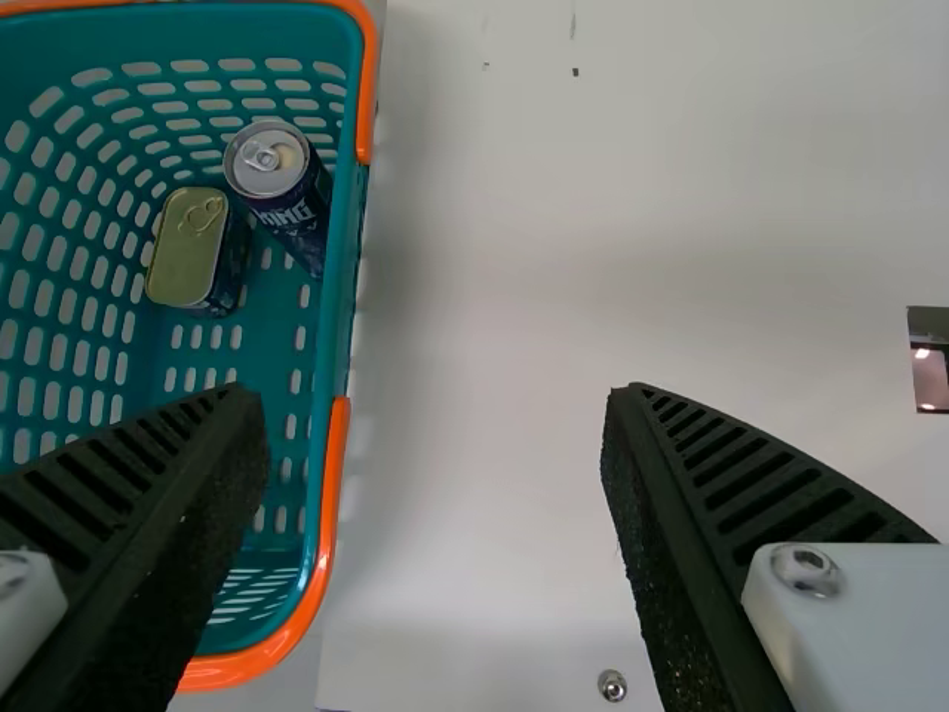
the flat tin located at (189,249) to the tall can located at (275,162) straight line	6.0 inches
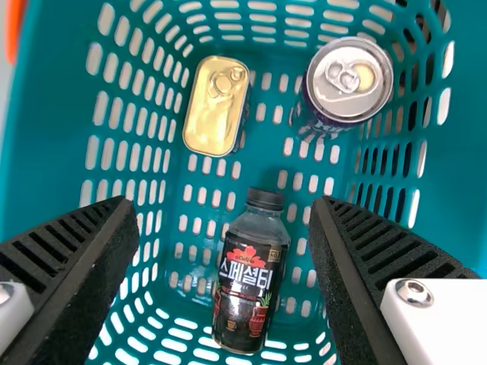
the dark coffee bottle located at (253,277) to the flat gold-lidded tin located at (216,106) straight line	6.8 inches
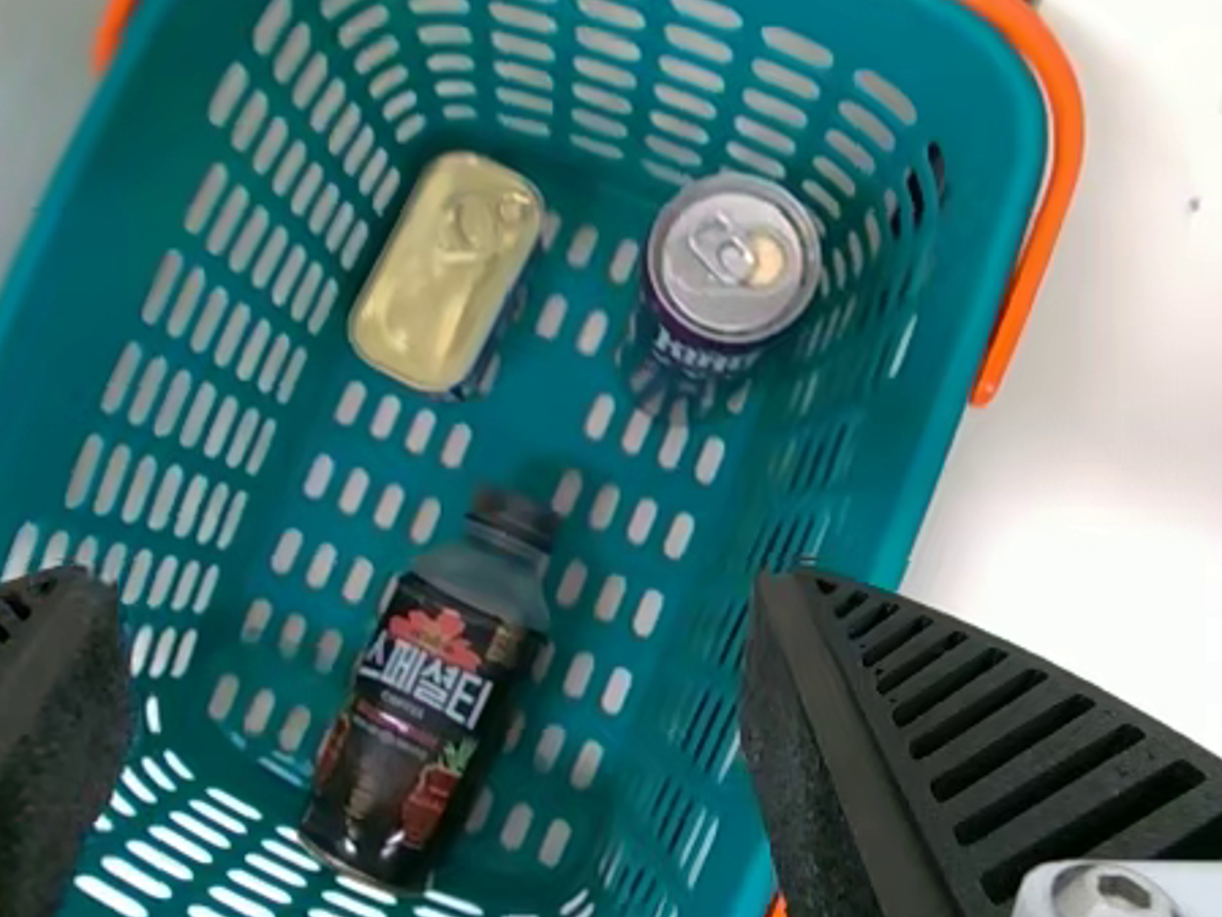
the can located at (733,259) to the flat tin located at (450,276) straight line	5.8 inches
